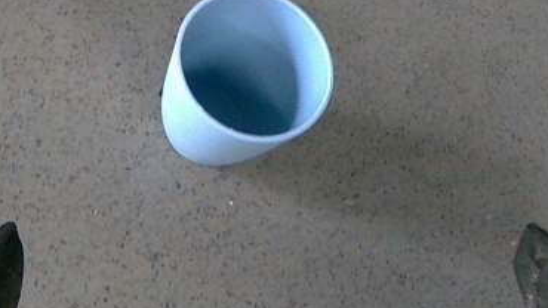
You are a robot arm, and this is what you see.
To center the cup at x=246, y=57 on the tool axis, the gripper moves 0.01 meters right and 0.07 meters down.
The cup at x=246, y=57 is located 0.25 meters from the end effector's fingertips.
